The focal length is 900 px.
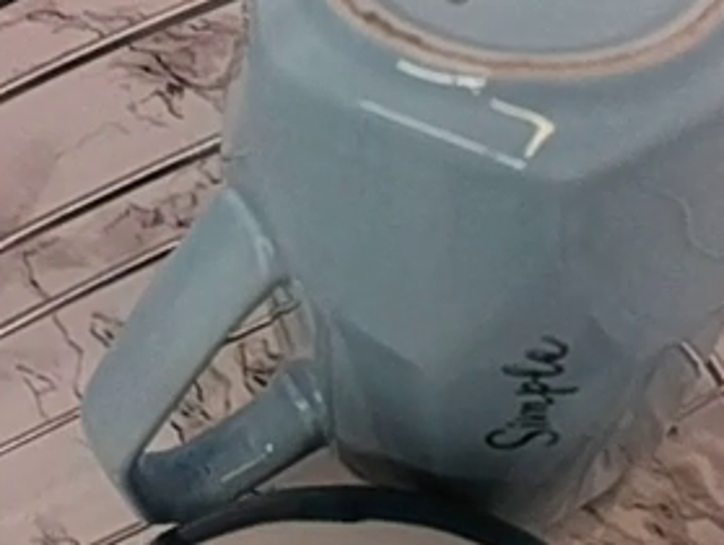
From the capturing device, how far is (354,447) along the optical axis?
0.143 meters

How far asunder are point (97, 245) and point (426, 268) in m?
0.168

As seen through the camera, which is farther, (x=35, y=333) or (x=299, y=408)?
(x=35, y=333)

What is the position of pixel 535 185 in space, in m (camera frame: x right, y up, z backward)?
(0.016, 0.008, -0.081)

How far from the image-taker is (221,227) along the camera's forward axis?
10.9 centimetres

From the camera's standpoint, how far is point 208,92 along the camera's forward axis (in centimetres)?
26.2

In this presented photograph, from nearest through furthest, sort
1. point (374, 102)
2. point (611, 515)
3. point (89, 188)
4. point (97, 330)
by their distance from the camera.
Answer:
point (374, 102) → point (611, 515) → point (97, 330) → point (89, 188)

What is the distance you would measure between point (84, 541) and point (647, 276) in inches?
6.24

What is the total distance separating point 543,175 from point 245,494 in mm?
101

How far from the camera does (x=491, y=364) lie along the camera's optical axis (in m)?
0.101

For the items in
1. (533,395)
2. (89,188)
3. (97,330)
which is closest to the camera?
(533,395)

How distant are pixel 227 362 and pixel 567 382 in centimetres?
12.9

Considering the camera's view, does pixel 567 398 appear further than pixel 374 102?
Yes

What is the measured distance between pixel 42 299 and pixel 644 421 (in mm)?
166

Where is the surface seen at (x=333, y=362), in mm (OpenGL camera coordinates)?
(-4, -12, -120)

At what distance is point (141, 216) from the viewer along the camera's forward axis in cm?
24.2

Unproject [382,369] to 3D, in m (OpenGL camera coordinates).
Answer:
(0.003, -0.012, -0.111)

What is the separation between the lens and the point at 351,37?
0.281 feet

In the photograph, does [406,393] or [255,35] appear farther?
[406,393]

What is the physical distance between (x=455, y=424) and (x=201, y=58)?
0.186m

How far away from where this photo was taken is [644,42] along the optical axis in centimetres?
8.2

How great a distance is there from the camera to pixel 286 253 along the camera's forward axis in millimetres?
103

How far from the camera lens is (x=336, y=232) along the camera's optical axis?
0.311ft
